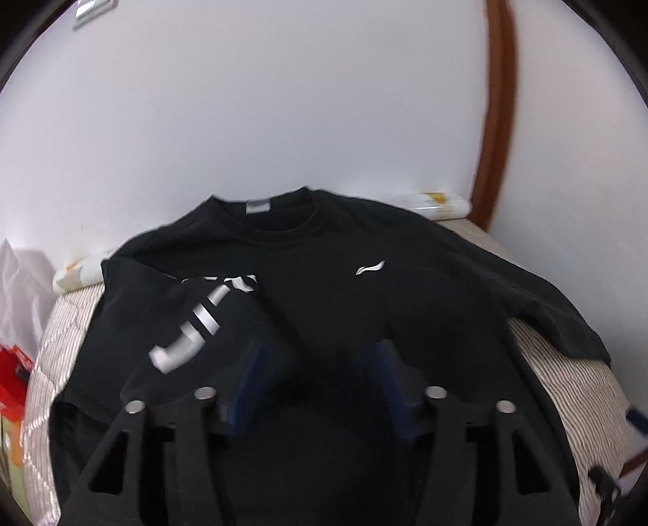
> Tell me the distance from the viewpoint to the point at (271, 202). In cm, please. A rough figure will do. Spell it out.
thirty-six centimetres
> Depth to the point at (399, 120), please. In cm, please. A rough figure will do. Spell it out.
thirty-six centimetres
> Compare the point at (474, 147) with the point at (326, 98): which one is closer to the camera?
the point at (326, 98)
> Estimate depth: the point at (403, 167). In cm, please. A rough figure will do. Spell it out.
forty-three centimetres
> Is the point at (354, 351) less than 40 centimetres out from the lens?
yes
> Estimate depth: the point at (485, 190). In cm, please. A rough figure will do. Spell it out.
forty-nine centimetres
